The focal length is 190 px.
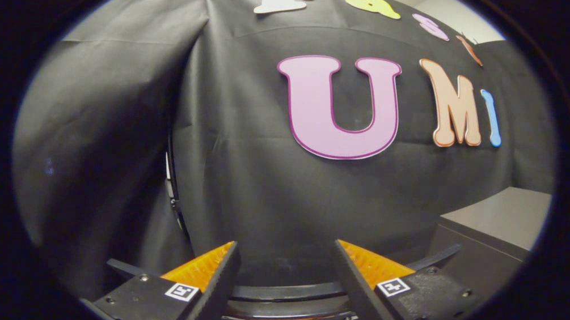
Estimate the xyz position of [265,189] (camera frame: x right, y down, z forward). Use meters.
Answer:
(-0.045, 0.078, 0.424)

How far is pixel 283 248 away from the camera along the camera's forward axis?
0.431m

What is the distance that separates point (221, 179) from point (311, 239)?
0.908 feet

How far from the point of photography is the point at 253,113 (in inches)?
16.35

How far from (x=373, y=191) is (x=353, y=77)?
0.314m

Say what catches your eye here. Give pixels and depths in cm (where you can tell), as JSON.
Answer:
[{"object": "black cloth wall", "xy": [261, 186], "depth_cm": 42.4}, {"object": "washing machine", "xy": [284, 306]}]

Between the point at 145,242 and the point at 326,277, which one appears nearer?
the point at 145,242

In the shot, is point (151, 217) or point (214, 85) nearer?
point (151, 217)

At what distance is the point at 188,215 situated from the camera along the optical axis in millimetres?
335

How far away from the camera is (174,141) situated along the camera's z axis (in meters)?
0.339

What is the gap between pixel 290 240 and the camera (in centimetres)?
42.8

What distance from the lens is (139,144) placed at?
0.847 feet

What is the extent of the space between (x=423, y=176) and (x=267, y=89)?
1.538 feet

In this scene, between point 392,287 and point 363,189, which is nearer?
point 392,287

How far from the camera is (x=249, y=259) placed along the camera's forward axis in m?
0.434

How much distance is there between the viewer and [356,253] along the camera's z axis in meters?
0.109

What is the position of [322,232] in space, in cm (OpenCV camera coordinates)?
(9.3, 20.6, 42.2)

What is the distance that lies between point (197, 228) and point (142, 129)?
25.7cm
